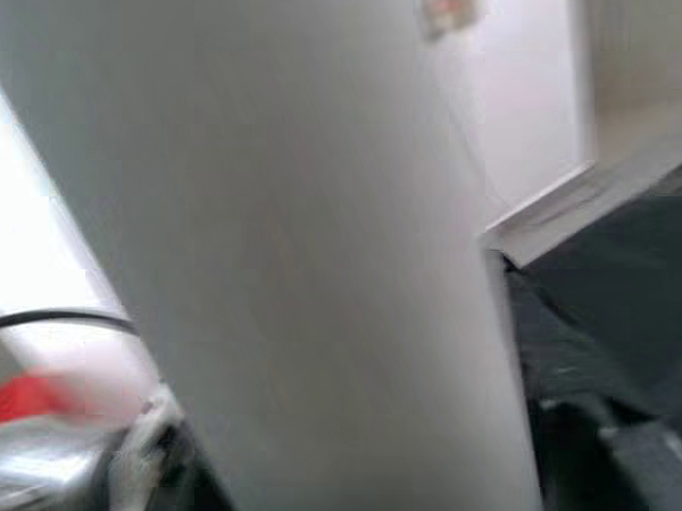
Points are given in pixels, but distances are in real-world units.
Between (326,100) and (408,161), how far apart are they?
11 mm

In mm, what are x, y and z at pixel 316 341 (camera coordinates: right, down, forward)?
(-3, 9, 51)

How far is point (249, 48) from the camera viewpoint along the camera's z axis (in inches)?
1.64

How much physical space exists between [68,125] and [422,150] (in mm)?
37

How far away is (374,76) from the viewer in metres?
0.046

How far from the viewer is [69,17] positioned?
0.135 ft

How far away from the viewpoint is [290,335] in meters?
0.051

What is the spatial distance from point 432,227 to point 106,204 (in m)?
0.036

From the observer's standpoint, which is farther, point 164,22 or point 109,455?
point 109,455

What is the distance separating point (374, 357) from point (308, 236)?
0.016m

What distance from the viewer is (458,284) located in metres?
0.053

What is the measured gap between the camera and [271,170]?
0.045 m

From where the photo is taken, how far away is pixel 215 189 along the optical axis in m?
0.045

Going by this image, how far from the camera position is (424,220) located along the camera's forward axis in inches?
2.03

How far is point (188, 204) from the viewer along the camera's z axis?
1.82 inches

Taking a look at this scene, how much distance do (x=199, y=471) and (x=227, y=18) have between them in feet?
0.190

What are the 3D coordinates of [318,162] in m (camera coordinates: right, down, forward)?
(-0.002, -0.009, 0.046)

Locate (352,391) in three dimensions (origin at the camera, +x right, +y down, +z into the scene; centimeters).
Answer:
(0.1, 1.6, 5.4)
